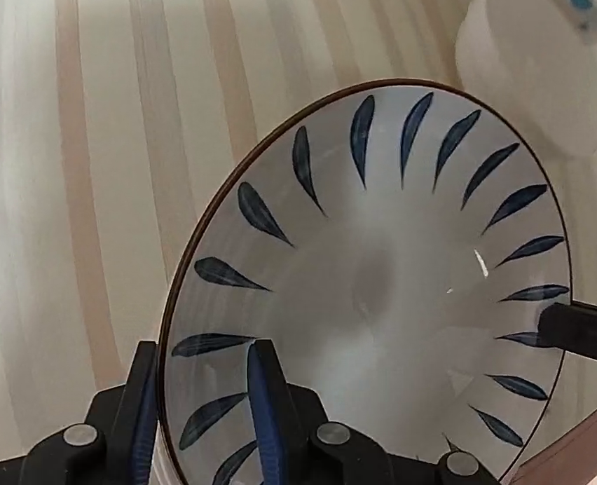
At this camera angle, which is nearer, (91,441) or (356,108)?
(91,441)

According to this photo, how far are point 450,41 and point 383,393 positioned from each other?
229 millimetres

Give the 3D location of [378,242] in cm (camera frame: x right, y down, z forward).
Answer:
(3.1, 0.0, 16.4)

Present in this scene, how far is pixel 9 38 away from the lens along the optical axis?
16.8 centimetres

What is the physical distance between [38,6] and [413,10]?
233mm

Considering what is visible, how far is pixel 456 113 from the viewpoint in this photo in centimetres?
14.4

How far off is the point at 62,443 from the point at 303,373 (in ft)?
0.337

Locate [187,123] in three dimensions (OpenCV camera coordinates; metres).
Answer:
(-0.052, -0.058, 0.196)

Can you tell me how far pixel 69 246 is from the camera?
173 mm

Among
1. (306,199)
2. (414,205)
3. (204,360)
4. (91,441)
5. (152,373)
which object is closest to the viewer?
(91,441)

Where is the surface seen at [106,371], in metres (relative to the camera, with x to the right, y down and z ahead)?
(-0.085, 0.060, 0.174)

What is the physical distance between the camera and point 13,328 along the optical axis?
160mm

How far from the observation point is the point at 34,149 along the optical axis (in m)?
0.170

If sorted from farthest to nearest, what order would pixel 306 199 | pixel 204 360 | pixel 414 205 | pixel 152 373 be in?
pixel 414 205 → pixel 306 199 → pixel 204 360 → pixel 152 373

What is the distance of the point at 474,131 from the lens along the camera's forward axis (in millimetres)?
148

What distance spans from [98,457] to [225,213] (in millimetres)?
71

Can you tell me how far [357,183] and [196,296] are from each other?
0.070 m

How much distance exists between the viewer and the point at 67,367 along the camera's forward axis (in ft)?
0.550

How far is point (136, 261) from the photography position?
183 millimetres

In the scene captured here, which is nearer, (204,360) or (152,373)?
(152,373)

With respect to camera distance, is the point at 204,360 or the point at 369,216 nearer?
the point at 204,360

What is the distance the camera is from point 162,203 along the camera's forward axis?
0.189m

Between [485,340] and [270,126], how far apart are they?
14.4 centimetres
